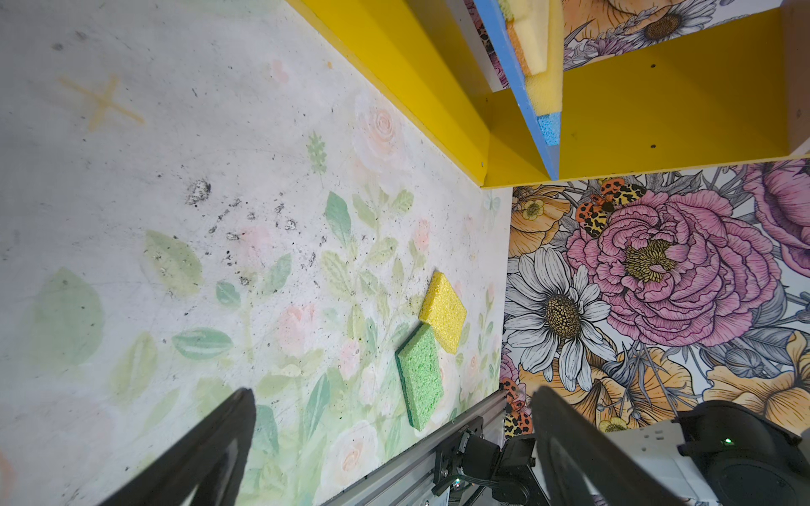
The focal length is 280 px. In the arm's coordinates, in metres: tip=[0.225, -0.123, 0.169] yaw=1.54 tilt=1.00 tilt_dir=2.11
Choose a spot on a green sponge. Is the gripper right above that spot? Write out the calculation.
Green sponge: pixel (417, 357)
Where the gripper would land: (202, 327)
Offset right in the image ≈ 0.244 m
Offset up in the image ≈ -0.088 m
Image right, in the arm's axes = (cos(yaw), sin(yaw)) = (cos(1.54), sin(1.54)) = (0.031, 1.000)
Image up, in the arm's axes = (-sin(yaw), cos(yaw)) = (-1.000, 0.031)
Move = offset right * image right + offset up * image up = 0.244 * (0.031, 1.000) + (-0.088) * (-1.000, 0.031) = (0.096, 0.241) m
New position = tip + move = (0.225, -0.123) + (0.096, 0.241) = (0.321, 0.118) m
Distance to move = sqrt(0.096^2 + 0.241^2) = 0.259 m
Lined up (within 0.02 m)? 0.259 >= 0.02, so no
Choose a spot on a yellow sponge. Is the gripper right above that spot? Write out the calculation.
Yellow sponge: pixel (443, 313)
Where the gripper would land: (202, 327)
Offset right in the image ≈ 0.319 m
Offset up in the image ≈ -0.046 m (measured parallel to the ground, though from here the point appears above the landing spot)
Image right, in the arm's axes = (cos(yaw), sin(yaw)) = (cos(1.54), sin(1.54)) = (0.031, 1.000)
Image up, in the arm's axes = (-sin(yaw), cos(yaw)) = (-1.000, 0.031)
Move = offset right * image right + offset up * image up = 0.319 * (0.031, 1.000) + (-0.046) * (-1.000, 0.031) = (0.056, 0.318) m
New position = tip + move = (0.225, -0.123) + (0.056, 0.318) = (0.281, 0.195) m
Distance to move = sqrt(0.056^2 + 0.318^2) = 0.323 m
Lined up (within 0.02 m)? 0.323 >= 0.02, so no
